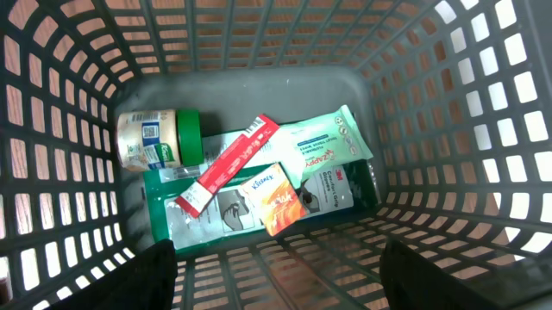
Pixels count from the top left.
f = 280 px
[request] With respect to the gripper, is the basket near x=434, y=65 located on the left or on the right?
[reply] right
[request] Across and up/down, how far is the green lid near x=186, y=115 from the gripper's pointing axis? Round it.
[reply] left by 4 inches, down by 1 inch
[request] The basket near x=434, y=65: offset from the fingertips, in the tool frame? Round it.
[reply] right by 7 inches, up by 1 inch, forward by 10 inches
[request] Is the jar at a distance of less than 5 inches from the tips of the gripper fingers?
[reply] no
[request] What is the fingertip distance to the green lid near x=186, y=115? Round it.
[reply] 10 inches
